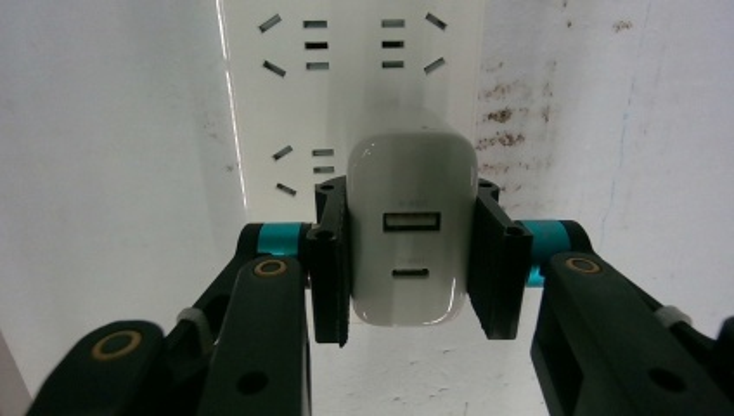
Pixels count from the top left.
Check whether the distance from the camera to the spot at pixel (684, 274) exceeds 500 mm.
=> No.
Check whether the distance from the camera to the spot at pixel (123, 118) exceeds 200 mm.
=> No.
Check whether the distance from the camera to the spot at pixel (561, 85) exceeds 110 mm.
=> Yes.
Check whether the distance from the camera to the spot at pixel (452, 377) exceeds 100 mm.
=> Yes.
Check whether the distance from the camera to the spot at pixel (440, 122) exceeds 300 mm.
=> No.
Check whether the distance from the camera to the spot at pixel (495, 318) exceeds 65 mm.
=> Yes.
